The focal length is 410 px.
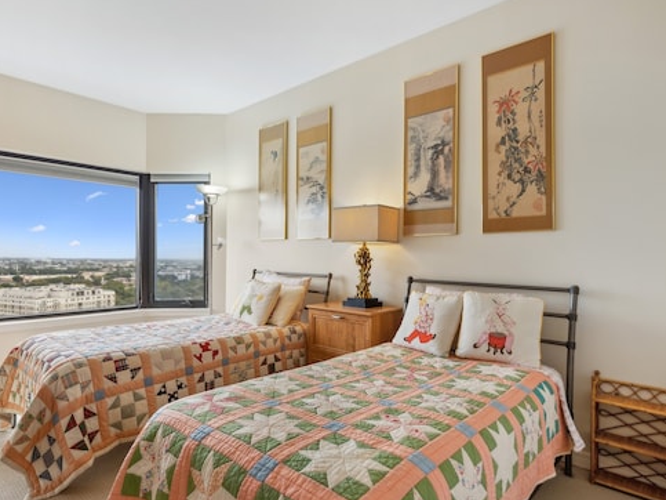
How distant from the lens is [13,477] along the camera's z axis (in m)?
2.25

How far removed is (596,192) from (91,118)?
4.92 m

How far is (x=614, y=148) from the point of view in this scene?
256 centimetres

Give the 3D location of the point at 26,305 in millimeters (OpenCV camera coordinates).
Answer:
(-3343, 609, 4170)

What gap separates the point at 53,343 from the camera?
2.66 metres

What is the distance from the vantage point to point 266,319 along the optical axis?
11.7 ft

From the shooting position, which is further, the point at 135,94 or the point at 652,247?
the point at 135,94

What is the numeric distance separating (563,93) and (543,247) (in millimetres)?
988

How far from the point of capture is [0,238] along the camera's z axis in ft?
13.2

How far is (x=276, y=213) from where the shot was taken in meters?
4.51

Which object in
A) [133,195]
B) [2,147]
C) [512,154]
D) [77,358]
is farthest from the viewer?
[133,195]

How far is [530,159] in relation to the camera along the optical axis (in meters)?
2.84

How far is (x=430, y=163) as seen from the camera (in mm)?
3316

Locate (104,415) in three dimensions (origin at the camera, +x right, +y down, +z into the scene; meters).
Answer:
(-1.35, 0.97, 2.27)

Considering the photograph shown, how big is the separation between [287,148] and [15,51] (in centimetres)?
258

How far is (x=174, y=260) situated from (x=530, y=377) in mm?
4295

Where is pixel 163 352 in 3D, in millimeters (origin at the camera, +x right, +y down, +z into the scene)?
(-1147, 692, 2644)

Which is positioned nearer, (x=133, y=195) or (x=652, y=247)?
(x=652, y=247)

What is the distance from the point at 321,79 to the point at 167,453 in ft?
12.0

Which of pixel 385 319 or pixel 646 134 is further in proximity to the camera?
pixel 385 319

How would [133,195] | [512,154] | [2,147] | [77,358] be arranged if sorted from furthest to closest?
[133,195]
[2,147]
[512,154]
[77,358]

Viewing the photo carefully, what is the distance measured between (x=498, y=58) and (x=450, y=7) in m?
0.51

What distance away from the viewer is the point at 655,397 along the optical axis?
2.41 m
